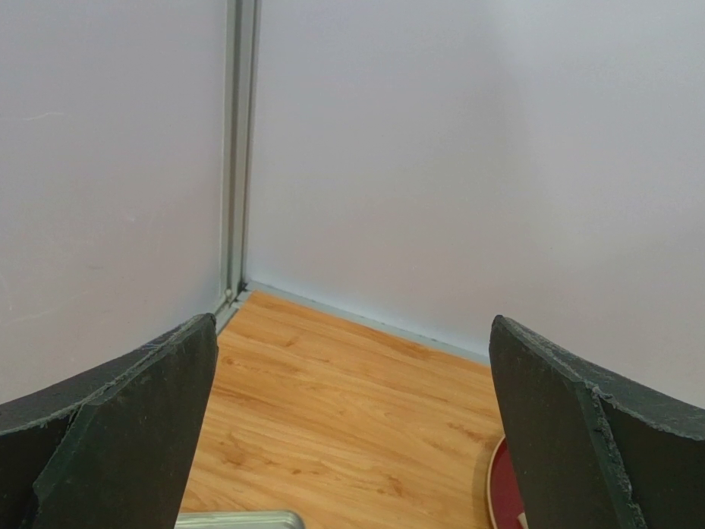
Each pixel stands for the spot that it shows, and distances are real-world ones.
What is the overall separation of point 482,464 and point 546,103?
0.436m

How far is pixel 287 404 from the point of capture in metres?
0.620

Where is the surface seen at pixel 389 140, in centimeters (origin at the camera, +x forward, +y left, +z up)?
(63.9, -4.8, 16.0)

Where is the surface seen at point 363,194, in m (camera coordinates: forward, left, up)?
(0.688, -0.016, 0.097)

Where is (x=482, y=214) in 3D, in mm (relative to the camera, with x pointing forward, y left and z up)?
(653, -172, 66)

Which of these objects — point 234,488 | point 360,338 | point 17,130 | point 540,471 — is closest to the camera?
point 540,471

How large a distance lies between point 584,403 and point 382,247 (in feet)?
2.087

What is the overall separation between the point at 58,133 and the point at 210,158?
0.266 meters

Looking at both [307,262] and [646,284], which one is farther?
[307,262]

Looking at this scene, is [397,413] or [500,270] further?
[500,270]

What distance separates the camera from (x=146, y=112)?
0.500 meters

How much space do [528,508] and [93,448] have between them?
95 millimetres

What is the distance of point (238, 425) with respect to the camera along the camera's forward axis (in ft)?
1.913

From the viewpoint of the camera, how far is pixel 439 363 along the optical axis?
723 mm

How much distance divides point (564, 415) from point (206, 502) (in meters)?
0.500

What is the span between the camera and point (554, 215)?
62.6cm

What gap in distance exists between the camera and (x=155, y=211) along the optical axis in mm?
563

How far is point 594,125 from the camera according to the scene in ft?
1.844

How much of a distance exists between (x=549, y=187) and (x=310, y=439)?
42.5 cm

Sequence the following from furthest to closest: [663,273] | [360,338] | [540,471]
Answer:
[360,338], [663,273], [540,471]

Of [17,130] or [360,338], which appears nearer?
[17,130]

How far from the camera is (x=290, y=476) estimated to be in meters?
0.542

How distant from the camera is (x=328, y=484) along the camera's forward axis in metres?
0.542
